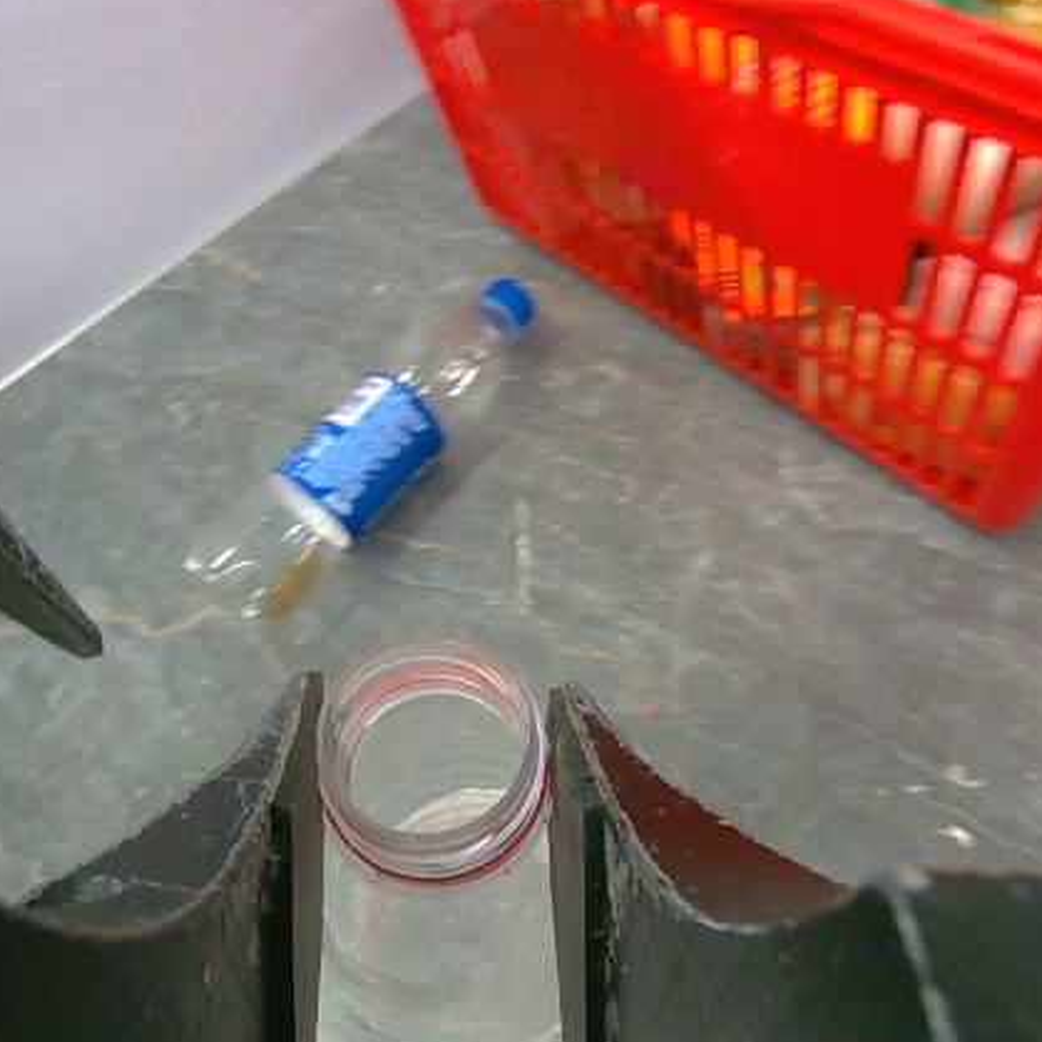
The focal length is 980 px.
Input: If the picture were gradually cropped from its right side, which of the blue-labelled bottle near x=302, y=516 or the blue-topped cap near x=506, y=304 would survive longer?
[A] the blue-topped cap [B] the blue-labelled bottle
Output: [B] the blue-labelled bottle
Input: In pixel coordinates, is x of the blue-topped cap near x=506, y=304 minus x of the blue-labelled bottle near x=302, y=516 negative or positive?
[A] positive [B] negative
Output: [A] positive
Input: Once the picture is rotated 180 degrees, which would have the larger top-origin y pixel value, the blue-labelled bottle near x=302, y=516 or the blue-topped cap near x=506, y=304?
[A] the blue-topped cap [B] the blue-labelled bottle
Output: [A] the blue-topped cap
